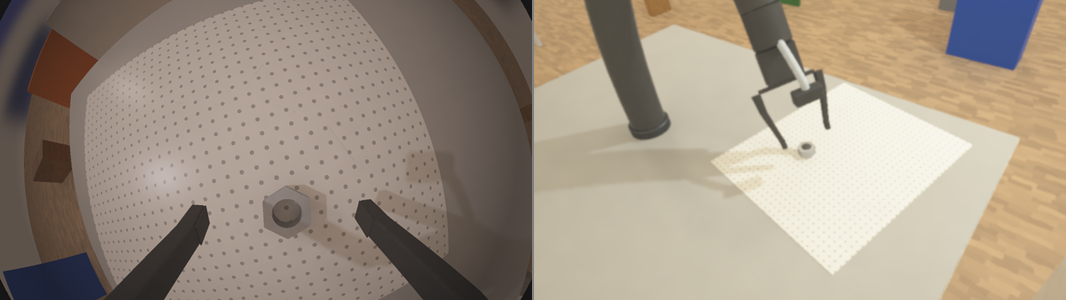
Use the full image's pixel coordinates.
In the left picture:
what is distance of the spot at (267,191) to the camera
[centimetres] 13.7
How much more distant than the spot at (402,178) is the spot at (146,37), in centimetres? 5.7
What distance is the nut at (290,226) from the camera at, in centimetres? 11.9
